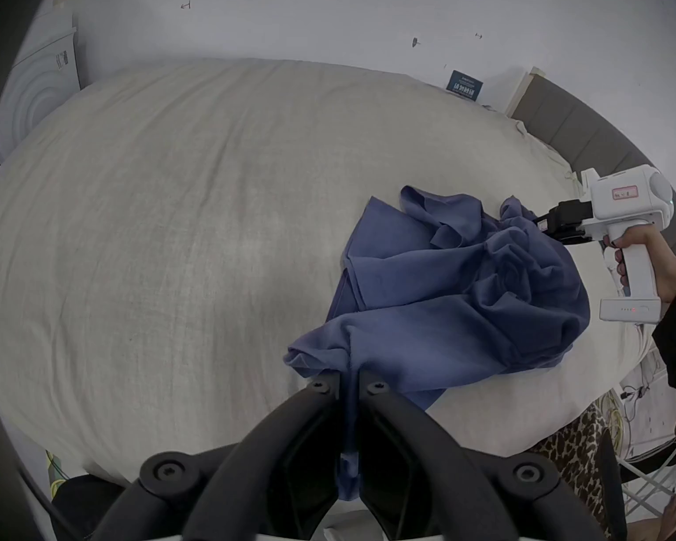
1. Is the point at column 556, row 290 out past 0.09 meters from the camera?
yes
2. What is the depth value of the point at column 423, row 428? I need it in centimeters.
6.4 centimeters
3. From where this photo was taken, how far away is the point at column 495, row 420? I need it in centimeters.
18.3 centimeters
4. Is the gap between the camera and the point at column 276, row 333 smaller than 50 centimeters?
yes
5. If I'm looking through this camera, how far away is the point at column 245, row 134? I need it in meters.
0.336 meters
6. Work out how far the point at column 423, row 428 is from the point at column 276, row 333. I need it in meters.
0.154 meters
